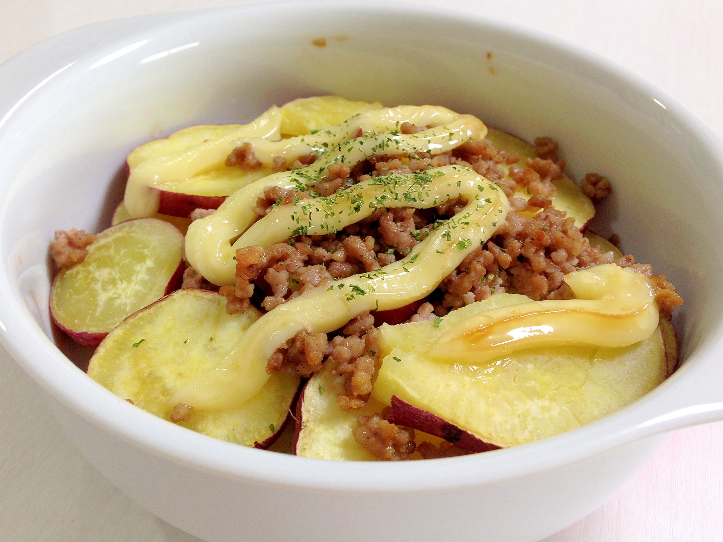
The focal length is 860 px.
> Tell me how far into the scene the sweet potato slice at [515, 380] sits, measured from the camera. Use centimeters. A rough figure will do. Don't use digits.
Sixteen centimetres.
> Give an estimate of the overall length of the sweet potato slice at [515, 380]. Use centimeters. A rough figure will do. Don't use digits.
Five centimetres.
